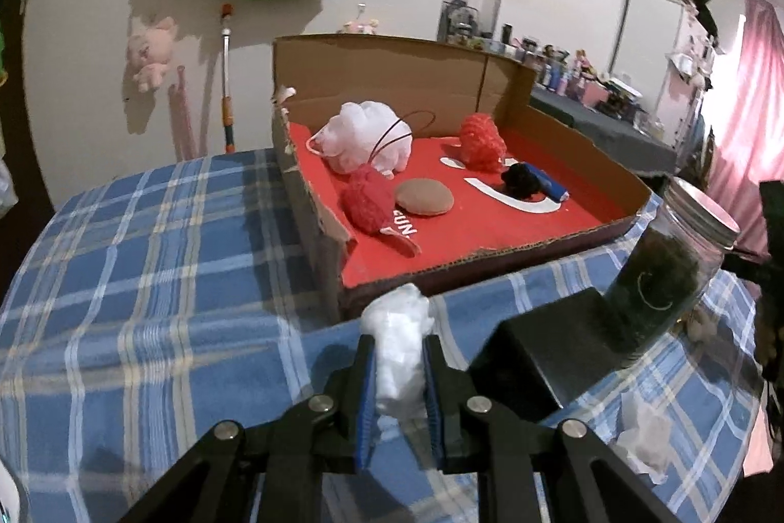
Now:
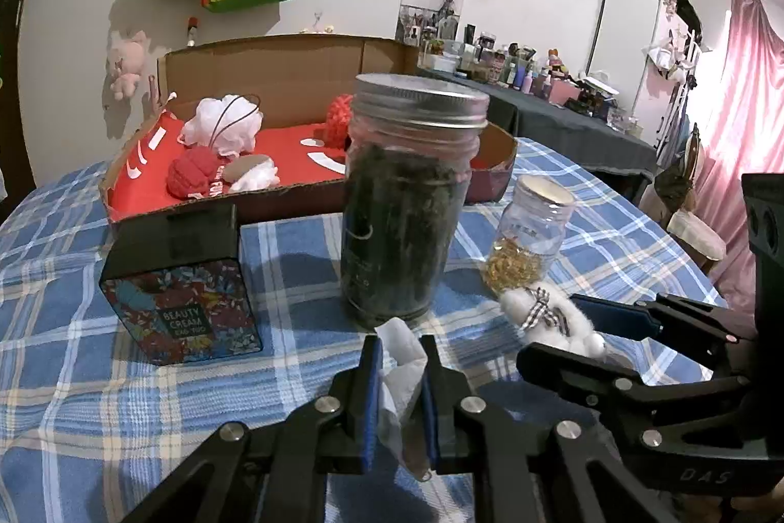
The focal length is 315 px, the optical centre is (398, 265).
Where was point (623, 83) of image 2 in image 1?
[646, 86]
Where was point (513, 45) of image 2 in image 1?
[548, 47]
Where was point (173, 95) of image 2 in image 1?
[292, 91]
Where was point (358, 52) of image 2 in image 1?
[481, 67]
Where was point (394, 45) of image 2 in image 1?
[512, 64]
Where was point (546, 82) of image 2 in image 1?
[580, 85]
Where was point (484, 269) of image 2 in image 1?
hidden
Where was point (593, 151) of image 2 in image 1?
[627, 156]
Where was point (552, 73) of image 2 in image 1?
[583, 75]
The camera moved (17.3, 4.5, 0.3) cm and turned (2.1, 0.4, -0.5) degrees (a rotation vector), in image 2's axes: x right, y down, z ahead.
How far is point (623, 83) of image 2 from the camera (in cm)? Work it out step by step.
In image 1: (646, 86)
Lens distortion: too large to triangulate
Estimated depth ≈ 126.0 cm
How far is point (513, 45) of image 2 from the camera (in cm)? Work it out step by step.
In image 1: (548, 47)
Lens distortion: too large to triangulate
Estimated depth ≈ 114.4 cm
